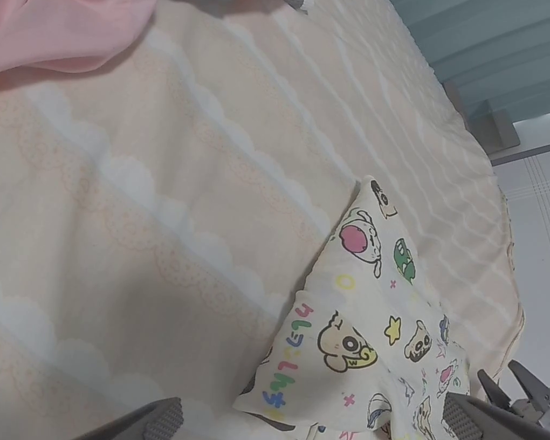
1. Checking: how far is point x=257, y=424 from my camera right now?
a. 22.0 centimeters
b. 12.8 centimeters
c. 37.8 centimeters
b.
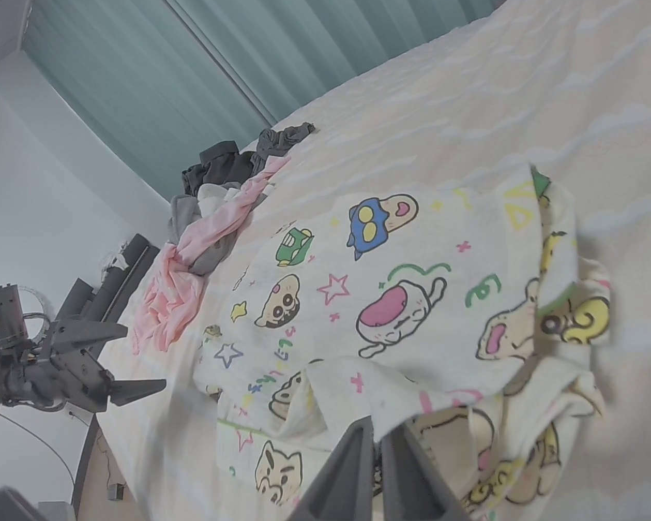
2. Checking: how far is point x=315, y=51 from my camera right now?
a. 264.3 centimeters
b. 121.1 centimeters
b.
